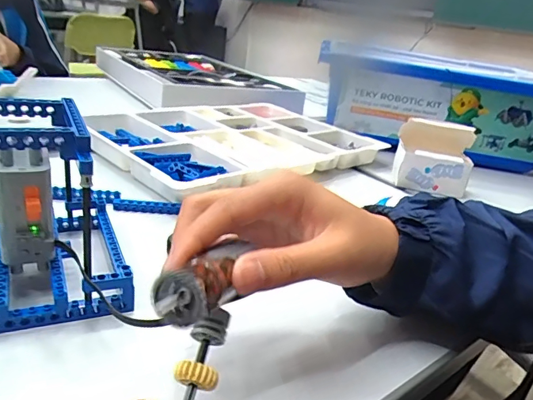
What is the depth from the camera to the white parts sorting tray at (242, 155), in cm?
64.2
